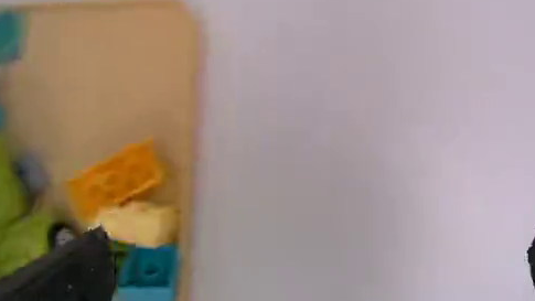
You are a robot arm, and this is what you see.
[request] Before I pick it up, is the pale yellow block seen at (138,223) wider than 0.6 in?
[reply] Yes.
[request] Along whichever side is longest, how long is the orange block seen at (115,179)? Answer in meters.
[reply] 0.07 m.
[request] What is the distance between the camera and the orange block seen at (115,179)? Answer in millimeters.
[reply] 296 mm.
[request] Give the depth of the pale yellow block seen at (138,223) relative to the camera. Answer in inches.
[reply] 11 in.
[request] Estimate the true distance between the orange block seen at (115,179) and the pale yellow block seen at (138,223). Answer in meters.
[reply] 0.04 m.
